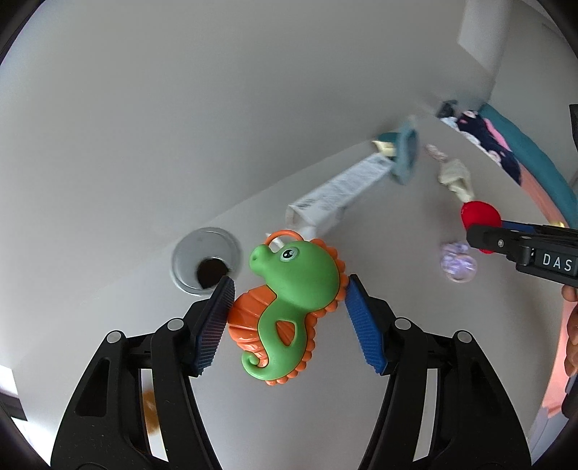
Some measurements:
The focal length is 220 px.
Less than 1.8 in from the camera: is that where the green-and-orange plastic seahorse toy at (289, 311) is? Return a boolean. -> false
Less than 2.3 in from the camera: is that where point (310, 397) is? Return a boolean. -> false
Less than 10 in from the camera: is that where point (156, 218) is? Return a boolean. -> true
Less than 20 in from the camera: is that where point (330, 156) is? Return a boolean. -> true
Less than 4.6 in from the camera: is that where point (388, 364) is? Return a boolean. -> true
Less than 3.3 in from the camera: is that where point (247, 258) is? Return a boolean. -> false
